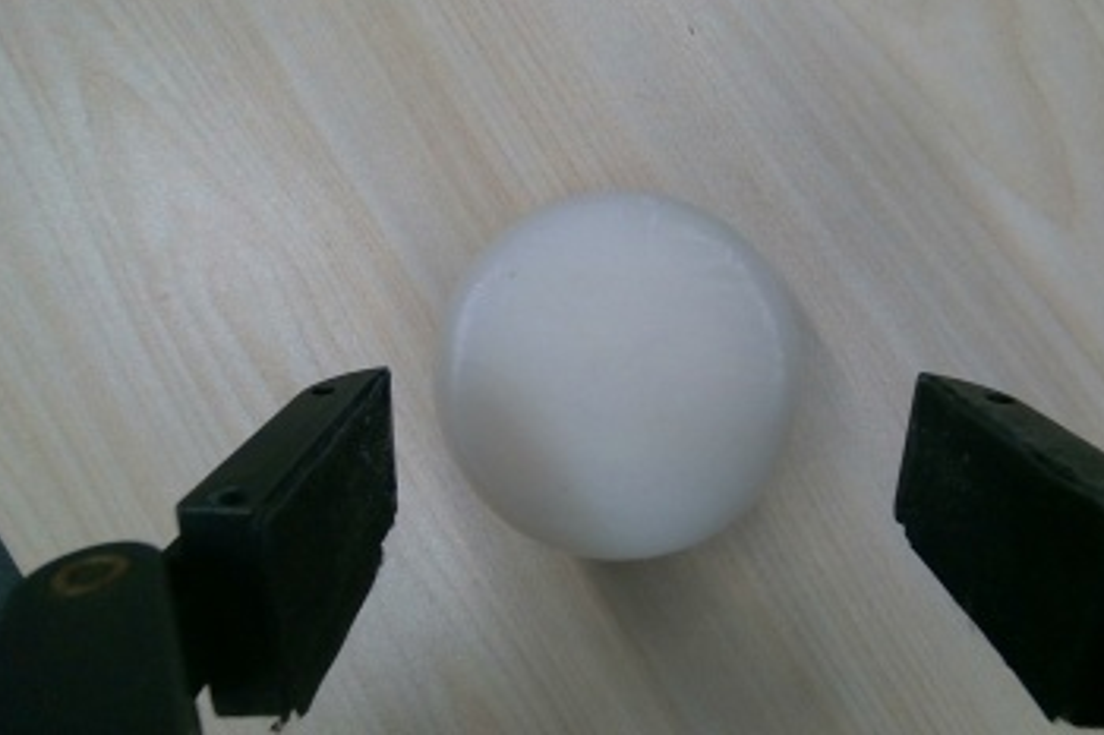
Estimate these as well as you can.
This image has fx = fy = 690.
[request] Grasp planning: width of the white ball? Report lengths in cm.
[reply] Looks like 6.0cm.
